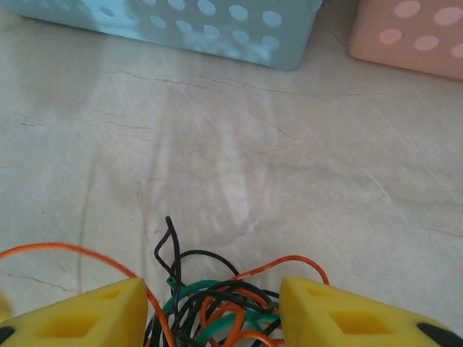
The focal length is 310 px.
Question: If the robot shifts sideways to the camera's left, does it go away from or toward the pink basket located at (416,27)?
Answer: away from

Question: Where, left or right, would the pink basket located at (416,27) be in a top-bottom flipped copy of the picture?
Answer: right

